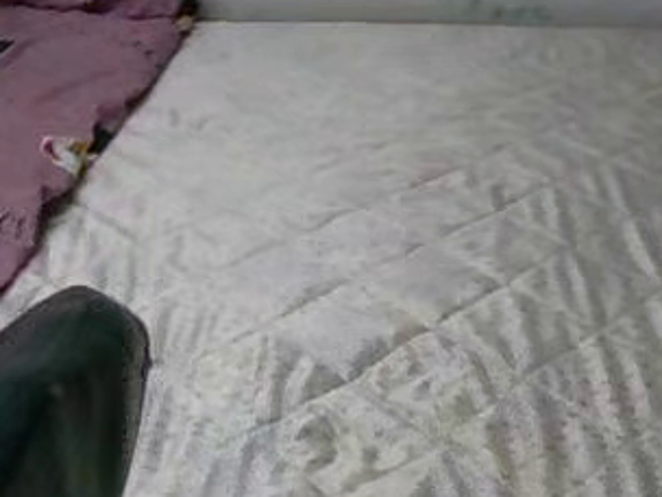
In terms of distance from the camera, does the point at (64, 29) exceed the point at (129, 432)? Return JSON.
Answer: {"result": true}
please estimate depth for the point at (443, 166)
Report lengths in m. Return JSON.
Answer: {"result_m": 0.982}
Depth to the point at (613, 485), please. Report lengths in m. Return JSON.
Answer: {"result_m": 0.581}
Between the point at (181, 380) and the point at (64, 29), how far is it in m? Return JSON.
Answer: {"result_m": 0.763}
